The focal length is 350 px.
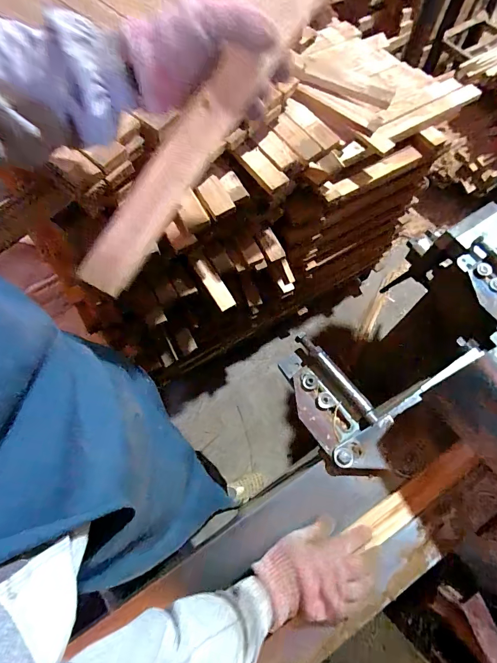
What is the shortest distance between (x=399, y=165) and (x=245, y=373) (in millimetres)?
900

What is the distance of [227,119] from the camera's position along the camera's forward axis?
345 mm

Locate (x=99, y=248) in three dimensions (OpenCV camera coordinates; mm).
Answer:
(-152, -85, 362)

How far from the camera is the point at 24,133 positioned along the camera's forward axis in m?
0.339

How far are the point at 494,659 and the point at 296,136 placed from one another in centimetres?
123.3

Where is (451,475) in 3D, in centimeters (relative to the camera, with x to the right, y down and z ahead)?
(31.8, 22.6, 55.4)

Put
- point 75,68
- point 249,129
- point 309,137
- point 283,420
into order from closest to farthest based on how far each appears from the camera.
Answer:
point 75,68 < point 249,129 < point 309,137 < point 283,420

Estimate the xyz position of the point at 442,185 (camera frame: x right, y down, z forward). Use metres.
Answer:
(0.870, -0.657, 1.586)

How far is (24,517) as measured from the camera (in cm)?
20.9

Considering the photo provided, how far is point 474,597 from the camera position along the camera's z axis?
820mm

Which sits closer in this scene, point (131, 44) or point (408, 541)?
point (131, 44)

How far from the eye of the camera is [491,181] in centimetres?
151.3

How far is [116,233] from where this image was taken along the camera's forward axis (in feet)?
1.184

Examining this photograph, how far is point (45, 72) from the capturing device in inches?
12.13

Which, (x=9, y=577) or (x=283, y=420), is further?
(x=283, y=420)

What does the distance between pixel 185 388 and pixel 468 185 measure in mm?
1504

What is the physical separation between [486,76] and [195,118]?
1631mm

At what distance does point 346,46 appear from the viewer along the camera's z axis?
3.392ft

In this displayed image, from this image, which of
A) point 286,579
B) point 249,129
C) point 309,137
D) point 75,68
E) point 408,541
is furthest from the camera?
point 309,137

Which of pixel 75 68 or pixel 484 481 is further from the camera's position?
pixel 484 481

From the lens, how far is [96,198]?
48.1 cm

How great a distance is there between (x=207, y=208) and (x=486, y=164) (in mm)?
1513

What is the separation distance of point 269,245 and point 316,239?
228 mm
